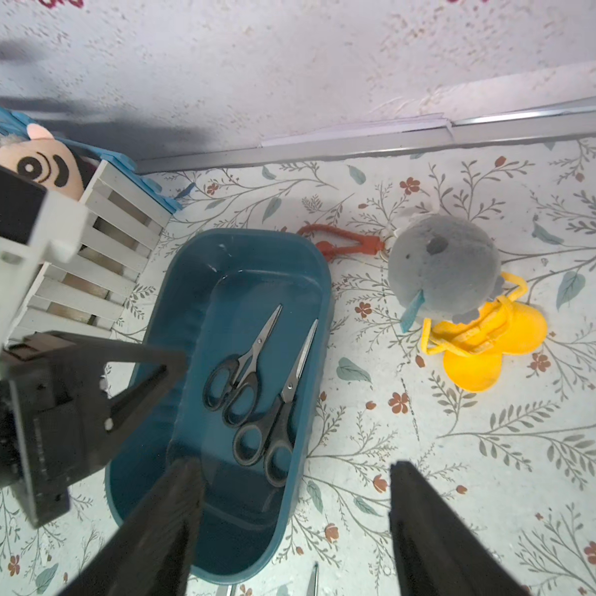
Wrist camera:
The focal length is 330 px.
Question: Is it wrong to say that the grey plush toy sits left of the dark blue scissors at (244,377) from the camera's point of view?
Answer: yes

Question: Applying a synthetic depth-of-field filter focused right near the lens, which would lose more detail, the dark blue scissors or the grey plush toy?
Answer: the dark blue scissors

Question: In a mirror-image copy of the picture, is the dark blue scissors farther right than the grey plush toy?
Answer: yes

Question: In a depth map coloured red for near and blue for far, would the dark blue scissors be redder than the grey plush toy?
Answer: no

